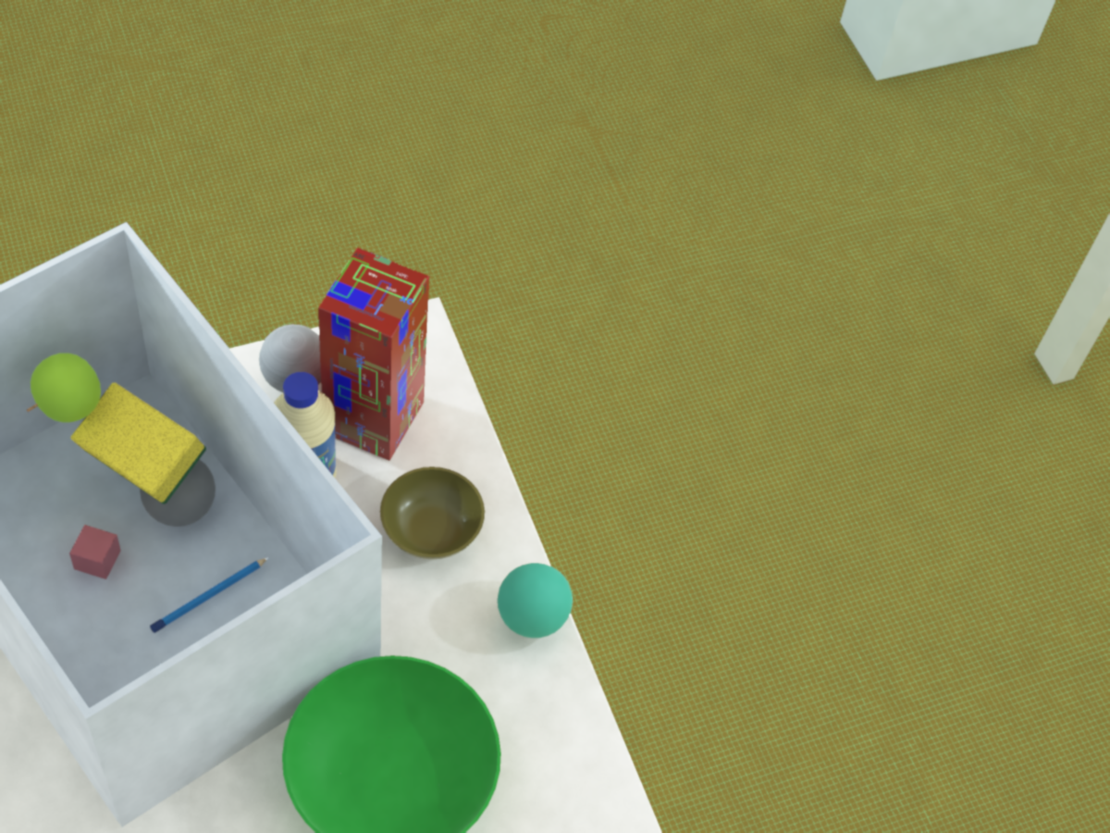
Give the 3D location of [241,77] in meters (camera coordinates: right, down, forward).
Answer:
(-0.553, -0.599, 3.158)

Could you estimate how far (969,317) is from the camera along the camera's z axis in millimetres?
3000

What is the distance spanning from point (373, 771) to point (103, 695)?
0.794ft

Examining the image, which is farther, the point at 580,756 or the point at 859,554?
the point at 859,554

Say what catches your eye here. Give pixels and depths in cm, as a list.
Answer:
- bowl (391, 750): 152.5 cm

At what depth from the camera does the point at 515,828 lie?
59.07 inches

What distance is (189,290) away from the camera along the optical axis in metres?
2.894

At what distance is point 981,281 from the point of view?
3.045 m

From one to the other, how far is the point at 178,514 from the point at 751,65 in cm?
197.4

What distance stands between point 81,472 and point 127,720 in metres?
0.379

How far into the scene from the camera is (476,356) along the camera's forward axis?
2.870 metres

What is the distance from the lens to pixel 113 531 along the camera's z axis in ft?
5.309

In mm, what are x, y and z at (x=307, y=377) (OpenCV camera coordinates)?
(-216, -34, 1559)

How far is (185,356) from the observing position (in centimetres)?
157.9

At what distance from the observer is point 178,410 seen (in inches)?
66.74

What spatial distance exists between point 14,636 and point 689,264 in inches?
70.27

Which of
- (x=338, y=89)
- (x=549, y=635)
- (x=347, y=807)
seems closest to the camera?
(x=347, y=807)

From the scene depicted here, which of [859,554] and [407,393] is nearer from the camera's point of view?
[407,393]
